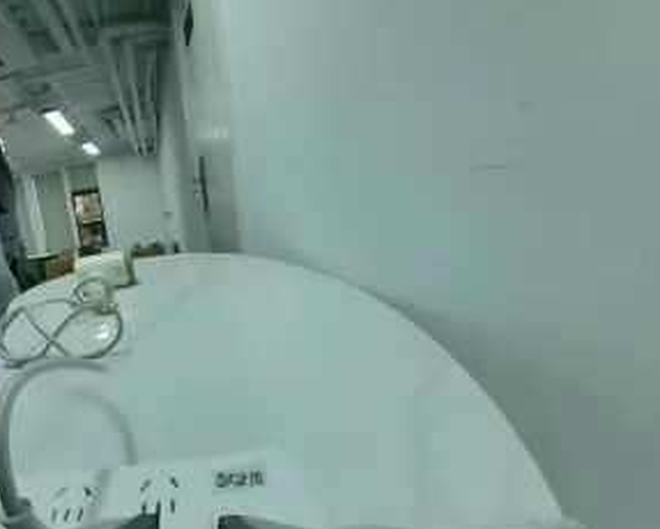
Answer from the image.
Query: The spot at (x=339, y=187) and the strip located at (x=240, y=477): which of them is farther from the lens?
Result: the spot at (x=339, y=187)
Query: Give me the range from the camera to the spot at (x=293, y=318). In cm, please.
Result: about 41 centimetres
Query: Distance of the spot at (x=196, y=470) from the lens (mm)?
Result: about 132 millimetres
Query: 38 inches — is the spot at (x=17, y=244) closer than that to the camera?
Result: nope
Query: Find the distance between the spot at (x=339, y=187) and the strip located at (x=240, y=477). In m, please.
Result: about 0.47 metres
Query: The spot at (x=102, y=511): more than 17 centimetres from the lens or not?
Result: nope
